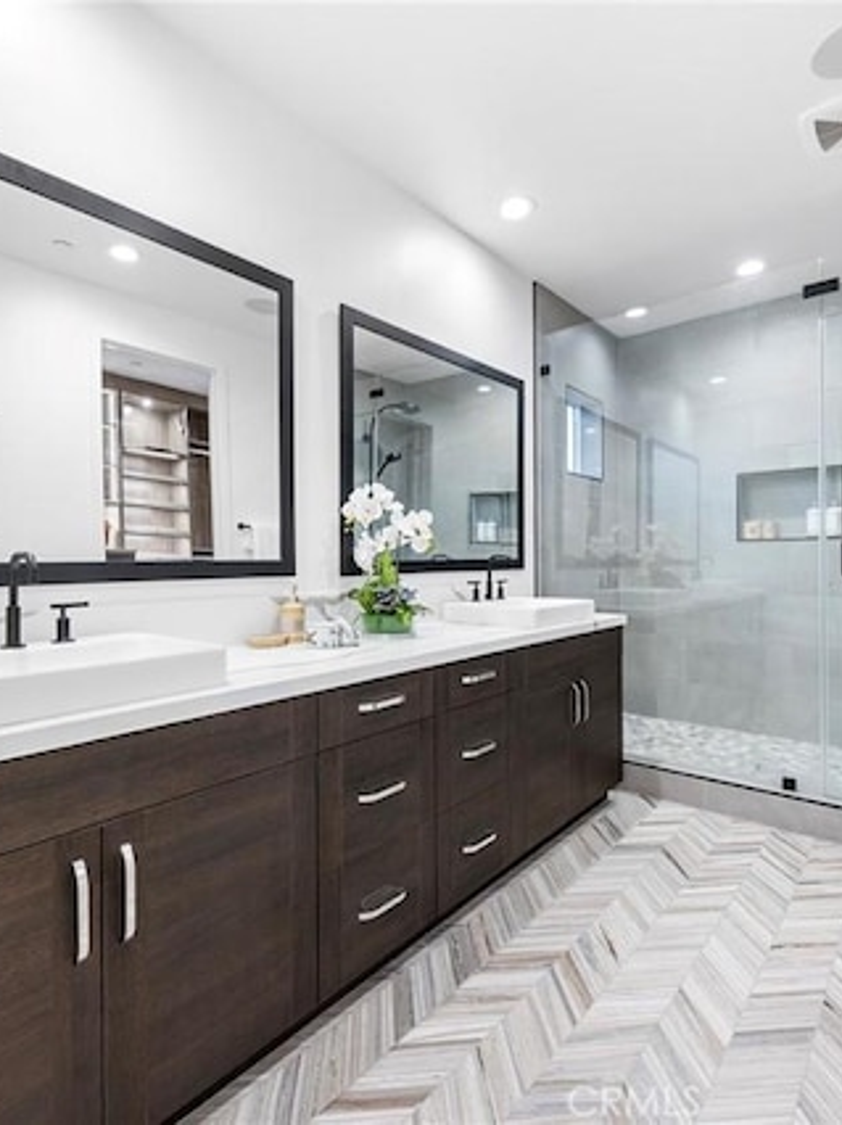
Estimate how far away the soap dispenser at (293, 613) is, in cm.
207.4
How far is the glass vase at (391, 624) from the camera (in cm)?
222.3
